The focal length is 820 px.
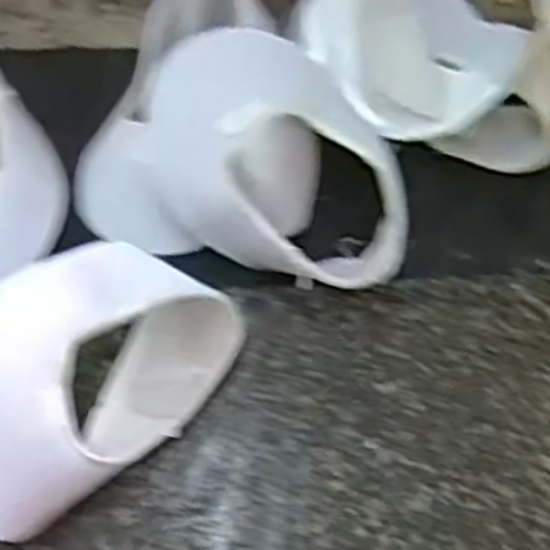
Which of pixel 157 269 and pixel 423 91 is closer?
pixel 157 269

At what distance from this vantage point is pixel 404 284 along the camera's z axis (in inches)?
19.16

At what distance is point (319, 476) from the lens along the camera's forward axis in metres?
0.427

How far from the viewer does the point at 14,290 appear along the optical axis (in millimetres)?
366

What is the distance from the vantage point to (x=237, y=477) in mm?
423

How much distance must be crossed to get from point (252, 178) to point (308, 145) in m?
0.042

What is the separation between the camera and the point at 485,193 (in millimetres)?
534

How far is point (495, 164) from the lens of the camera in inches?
20.86

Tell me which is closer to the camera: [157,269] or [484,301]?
[157,269]

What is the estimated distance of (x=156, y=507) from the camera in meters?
0.414

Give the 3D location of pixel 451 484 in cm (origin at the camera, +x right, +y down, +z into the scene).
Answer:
(9.4, 11.2, 42.8)

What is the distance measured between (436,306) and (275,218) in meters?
0.106

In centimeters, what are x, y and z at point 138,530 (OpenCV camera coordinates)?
(-7.0, 13.1, 40.7)

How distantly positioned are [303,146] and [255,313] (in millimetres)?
102

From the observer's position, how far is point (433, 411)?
1.472ft

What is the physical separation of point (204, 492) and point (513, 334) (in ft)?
0.647

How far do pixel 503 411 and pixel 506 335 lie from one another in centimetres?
4.7

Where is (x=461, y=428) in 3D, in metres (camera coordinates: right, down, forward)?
(0.102, 0.084, 0.444)

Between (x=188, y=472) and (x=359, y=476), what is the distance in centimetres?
9.1

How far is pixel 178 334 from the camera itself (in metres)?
0.458
